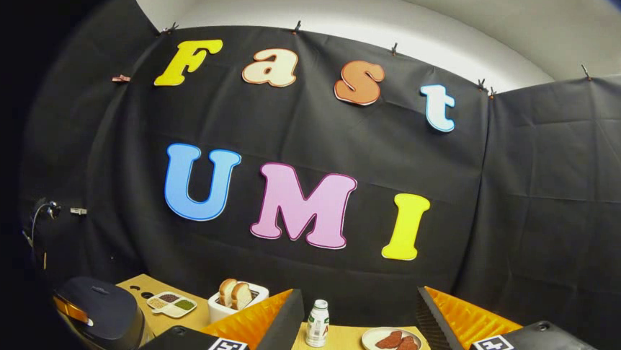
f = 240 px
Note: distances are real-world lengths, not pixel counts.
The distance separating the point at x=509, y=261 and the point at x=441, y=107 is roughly 873 mm.
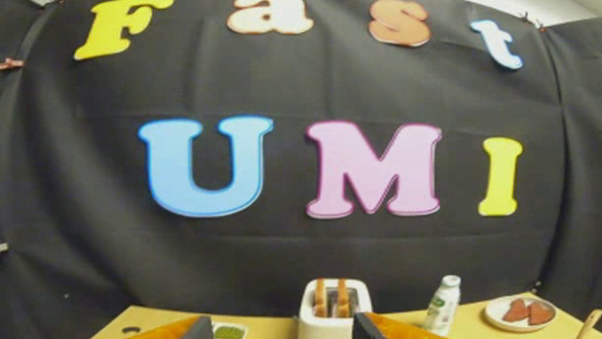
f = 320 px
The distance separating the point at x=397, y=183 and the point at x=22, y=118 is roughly 1116 mm.
